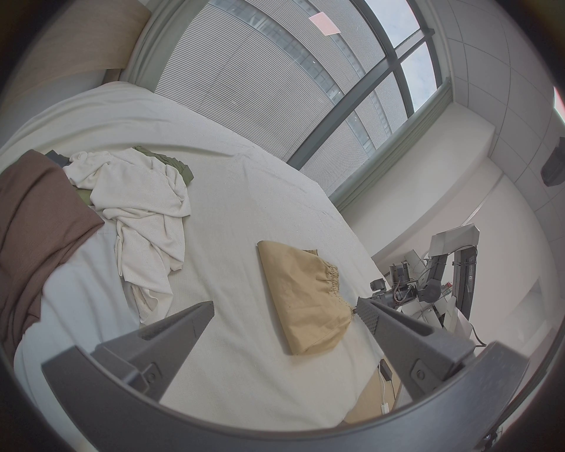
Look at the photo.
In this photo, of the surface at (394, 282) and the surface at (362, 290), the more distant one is the surface at (362, 290).
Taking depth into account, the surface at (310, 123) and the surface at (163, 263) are 1.56 m apart.
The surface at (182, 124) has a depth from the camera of 0.51 m.
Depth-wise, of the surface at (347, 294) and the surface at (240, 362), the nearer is the surface at (240, 362).
